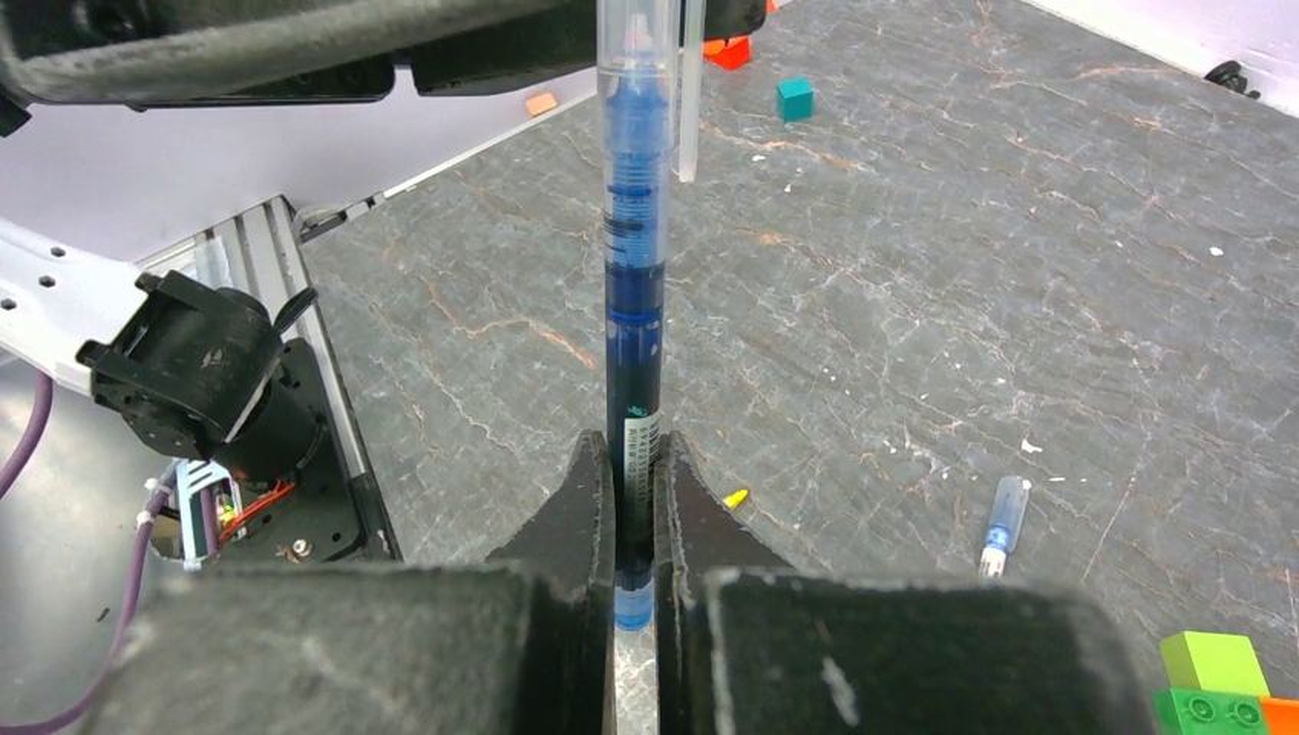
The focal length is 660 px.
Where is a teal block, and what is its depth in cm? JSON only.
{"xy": [795, 88], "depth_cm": 56.3}
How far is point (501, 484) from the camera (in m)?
0.423
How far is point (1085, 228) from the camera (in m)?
0.457
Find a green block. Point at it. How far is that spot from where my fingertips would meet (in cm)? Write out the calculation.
Where the fingertips would meet: at (639, 444), depth ≈ 15.0 cm
Green block: at (1210, 662), depth ≈ 28.4 cm
Ahead = object depth − fingertip depth = 28.4 − 15.0 = 13.4 cm
Right of the fingertips ≈ 24.6 cm
Down from the fingertips ≈ 11.0 cm
Straight-line distance = √(ahead² + right² + down²) = √(13.4² + 24.6² + 11.0²) = 30.1 cm
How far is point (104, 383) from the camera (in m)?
0.332
